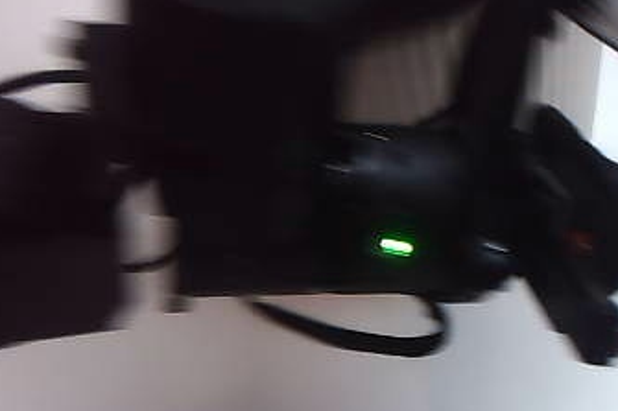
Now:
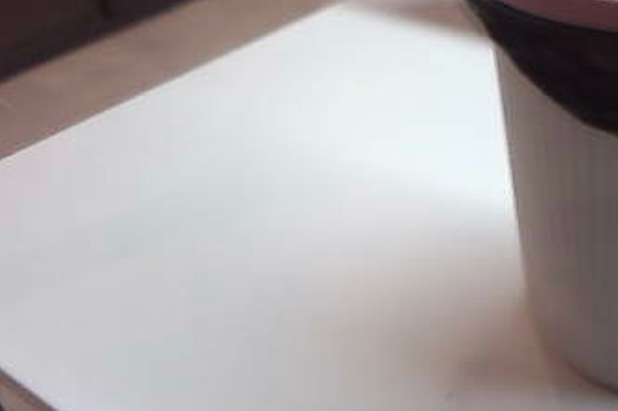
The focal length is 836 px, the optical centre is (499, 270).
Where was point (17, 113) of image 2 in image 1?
out of view
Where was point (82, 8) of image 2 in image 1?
out of view
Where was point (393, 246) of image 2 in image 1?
hidden
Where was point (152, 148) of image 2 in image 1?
out of view
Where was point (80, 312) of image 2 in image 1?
out of view
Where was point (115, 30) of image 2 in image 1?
out of view
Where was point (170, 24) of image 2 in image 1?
out of view
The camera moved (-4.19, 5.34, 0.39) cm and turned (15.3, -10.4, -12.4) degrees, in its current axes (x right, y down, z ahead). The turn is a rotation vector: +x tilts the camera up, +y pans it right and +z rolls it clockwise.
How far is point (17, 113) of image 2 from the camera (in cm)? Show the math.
Same point in image 1: out of view, so can't triangulate
Estimated depth ≈ 252.9 cm
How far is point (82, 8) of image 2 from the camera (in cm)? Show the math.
Same point in image 1: out of view, so can't triangulate
Estimated depth ≈ 286.0 cm
